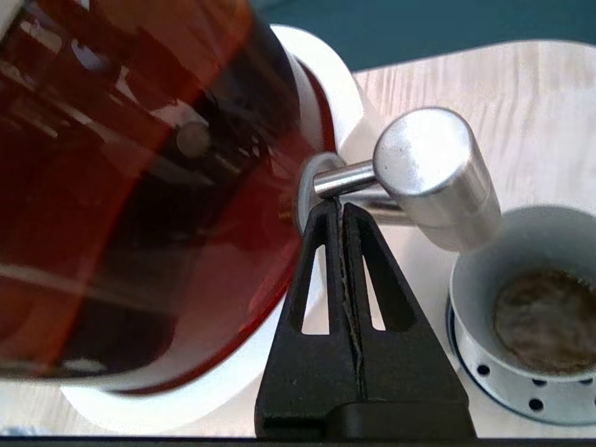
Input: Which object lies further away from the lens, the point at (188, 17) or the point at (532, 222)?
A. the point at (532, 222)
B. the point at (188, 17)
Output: A
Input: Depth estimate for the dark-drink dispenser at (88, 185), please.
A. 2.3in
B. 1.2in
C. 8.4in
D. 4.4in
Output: D
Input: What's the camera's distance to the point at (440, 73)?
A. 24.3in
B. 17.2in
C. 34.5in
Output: B
